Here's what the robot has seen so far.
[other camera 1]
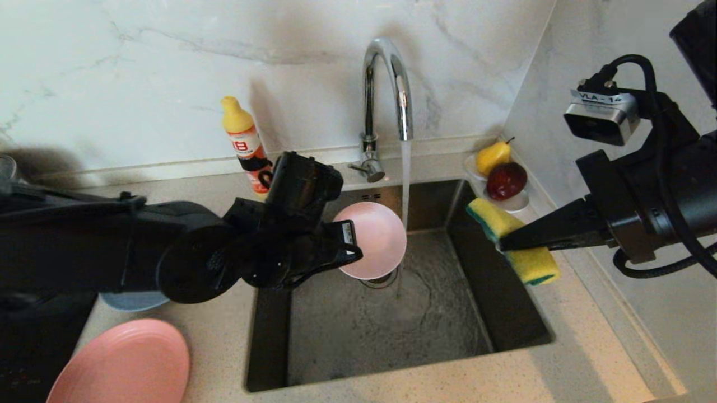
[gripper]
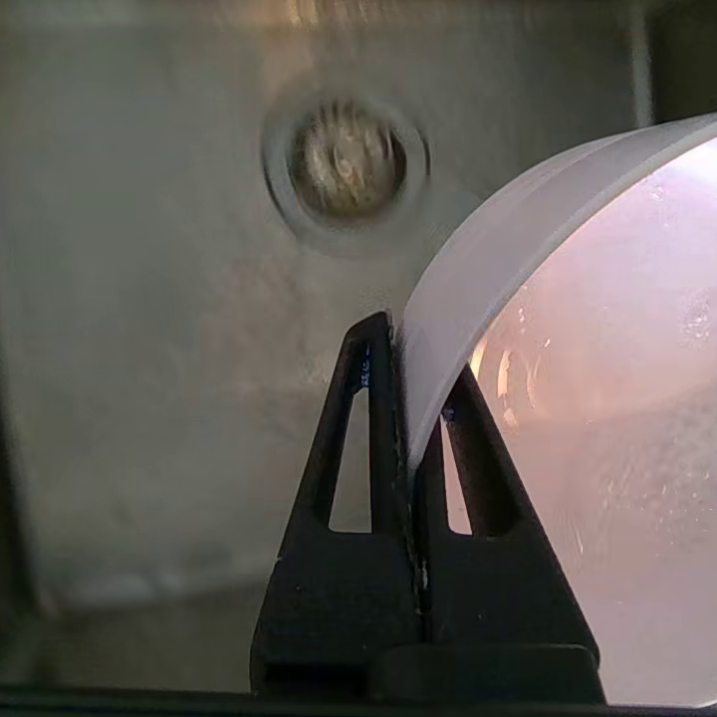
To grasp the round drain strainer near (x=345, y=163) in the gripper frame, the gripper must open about 4.5 inches.
